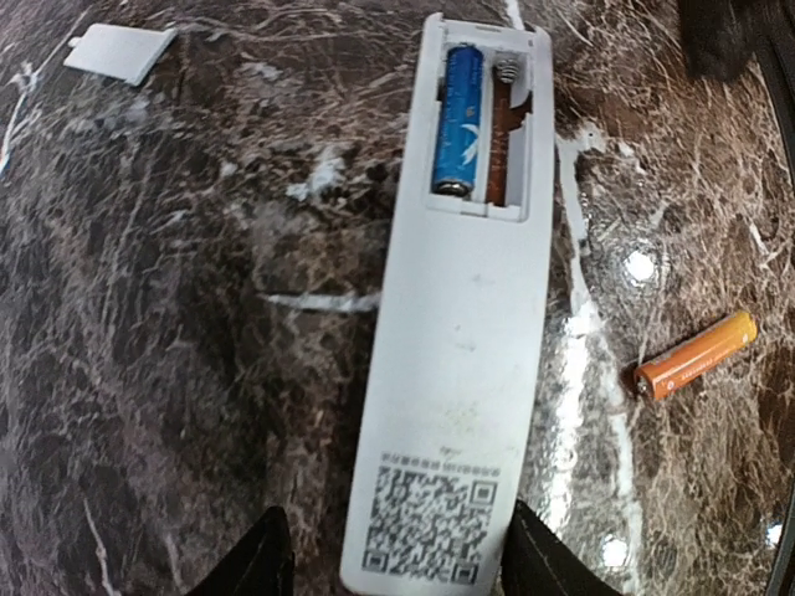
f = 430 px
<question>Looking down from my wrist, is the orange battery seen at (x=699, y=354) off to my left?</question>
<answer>No</answer>
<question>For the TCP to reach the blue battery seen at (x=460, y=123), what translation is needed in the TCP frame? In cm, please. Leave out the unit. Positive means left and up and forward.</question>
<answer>-1.5, +8.7, +4.0</answer>
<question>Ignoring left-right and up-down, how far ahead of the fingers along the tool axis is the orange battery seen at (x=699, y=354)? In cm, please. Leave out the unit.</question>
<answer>1.9</answer>
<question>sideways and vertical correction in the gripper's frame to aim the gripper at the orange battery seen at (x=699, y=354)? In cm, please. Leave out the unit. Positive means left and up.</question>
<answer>-8.4, +3.4</answer>
